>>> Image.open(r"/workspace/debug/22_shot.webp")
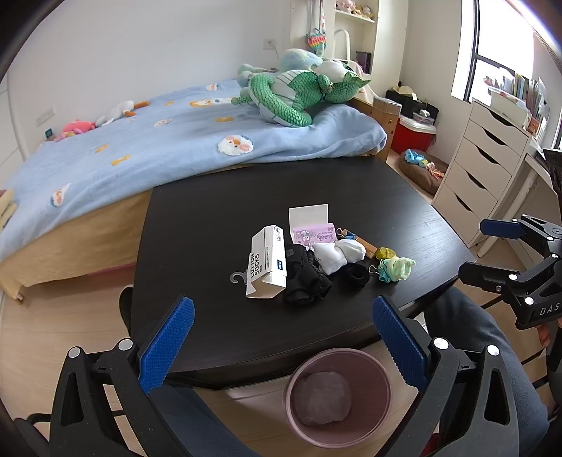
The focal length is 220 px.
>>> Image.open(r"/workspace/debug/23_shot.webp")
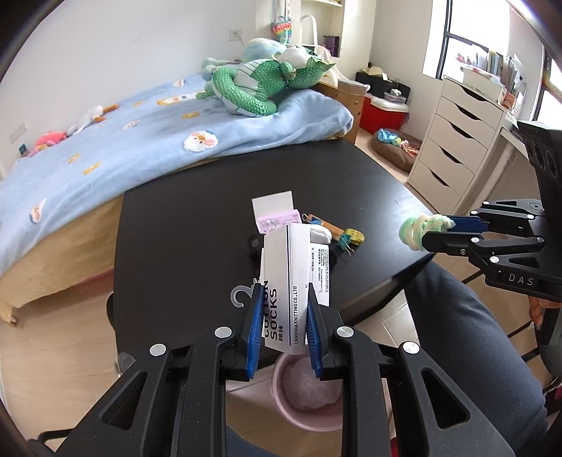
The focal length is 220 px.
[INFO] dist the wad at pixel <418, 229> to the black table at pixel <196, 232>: 29.9 cm
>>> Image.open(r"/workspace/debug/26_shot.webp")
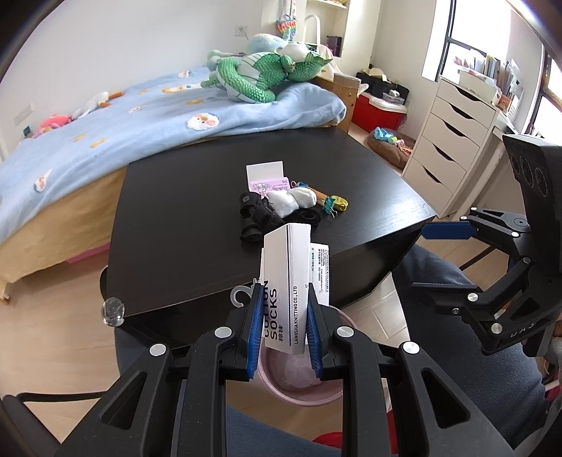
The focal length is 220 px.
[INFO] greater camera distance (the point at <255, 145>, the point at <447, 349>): The point at <255, 145>
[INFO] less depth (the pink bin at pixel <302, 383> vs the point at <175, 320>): The point at <175, 320>
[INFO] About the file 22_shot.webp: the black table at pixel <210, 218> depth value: 35.4 cm
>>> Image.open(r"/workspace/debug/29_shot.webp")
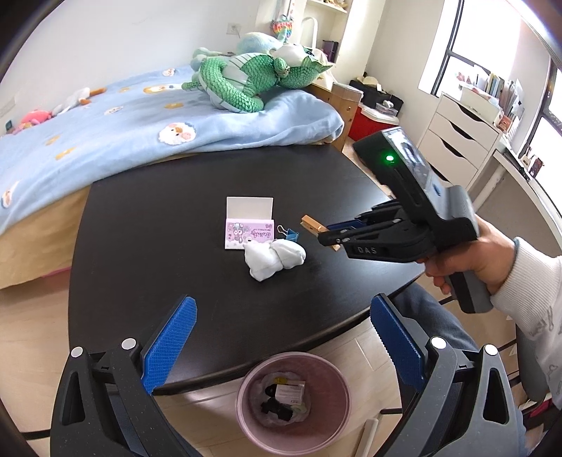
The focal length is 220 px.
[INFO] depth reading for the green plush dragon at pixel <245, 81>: 43.9 cm
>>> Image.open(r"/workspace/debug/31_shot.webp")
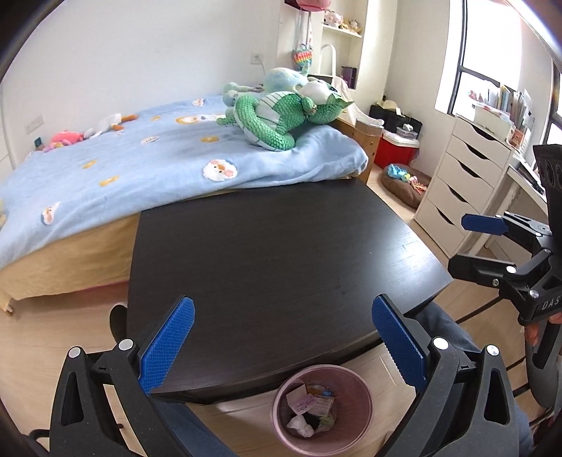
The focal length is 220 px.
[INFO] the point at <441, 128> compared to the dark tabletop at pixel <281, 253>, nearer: The dark tabletop at pixel <281, 253>
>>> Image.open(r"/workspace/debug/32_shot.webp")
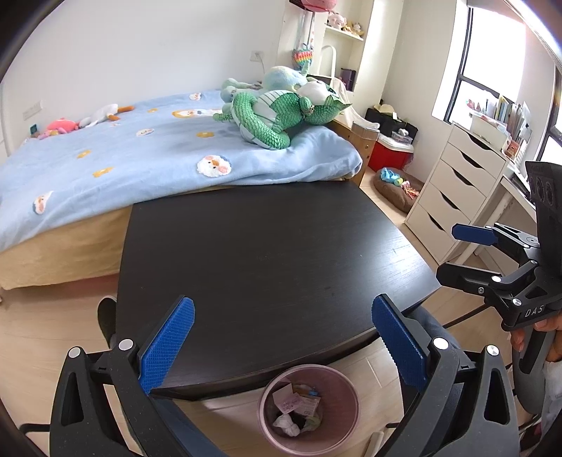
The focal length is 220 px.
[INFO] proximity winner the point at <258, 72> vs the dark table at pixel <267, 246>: The dark table at pixel <267, 246>
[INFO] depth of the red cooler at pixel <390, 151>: 141.9 cm
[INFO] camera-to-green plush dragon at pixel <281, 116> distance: 54.8 cm
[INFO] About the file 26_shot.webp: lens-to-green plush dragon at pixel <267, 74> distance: 51.1 cm
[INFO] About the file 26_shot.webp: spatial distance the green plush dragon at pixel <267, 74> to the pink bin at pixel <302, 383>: 86.6 cm
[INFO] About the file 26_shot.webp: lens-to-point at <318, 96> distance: 54.0 cm
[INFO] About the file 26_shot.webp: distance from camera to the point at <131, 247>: 26.5 cm
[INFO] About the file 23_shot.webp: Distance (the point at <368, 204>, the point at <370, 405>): 37.4 cm
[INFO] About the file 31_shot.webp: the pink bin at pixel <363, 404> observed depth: 34.3 cm
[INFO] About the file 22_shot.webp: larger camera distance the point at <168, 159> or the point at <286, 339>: The point at <168, 159>
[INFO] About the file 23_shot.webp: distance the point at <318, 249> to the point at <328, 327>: 5.8 cm
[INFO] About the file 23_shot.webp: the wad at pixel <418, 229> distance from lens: 15.6 cm
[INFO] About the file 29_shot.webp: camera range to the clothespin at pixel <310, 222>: 27.5 cm
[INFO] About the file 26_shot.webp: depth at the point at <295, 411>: 43.4 cm
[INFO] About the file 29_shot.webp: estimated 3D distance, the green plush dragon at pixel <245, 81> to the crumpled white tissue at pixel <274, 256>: 47.3 cm
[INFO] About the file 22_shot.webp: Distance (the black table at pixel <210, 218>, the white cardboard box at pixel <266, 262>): 17.5 cm
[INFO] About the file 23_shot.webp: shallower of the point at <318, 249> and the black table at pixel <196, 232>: The point at <318, 249>
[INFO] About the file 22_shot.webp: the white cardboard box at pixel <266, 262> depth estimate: 22.8 cm
